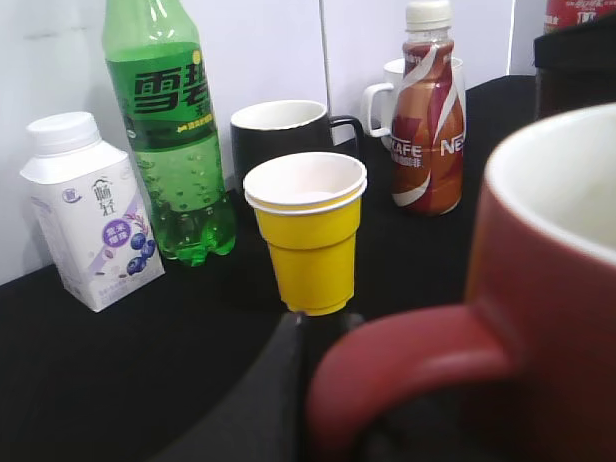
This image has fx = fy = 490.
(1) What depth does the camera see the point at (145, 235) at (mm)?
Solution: approximately 333 mm
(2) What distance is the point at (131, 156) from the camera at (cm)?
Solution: approximately 38.9 cm
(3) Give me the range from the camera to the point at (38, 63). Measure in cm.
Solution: approximately 34.0 cm
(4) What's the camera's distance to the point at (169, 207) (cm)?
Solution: approximately 34.0 cm
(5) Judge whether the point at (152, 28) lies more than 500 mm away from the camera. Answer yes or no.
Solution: no
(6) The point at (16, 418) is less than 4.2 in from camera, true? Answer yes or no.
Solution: no
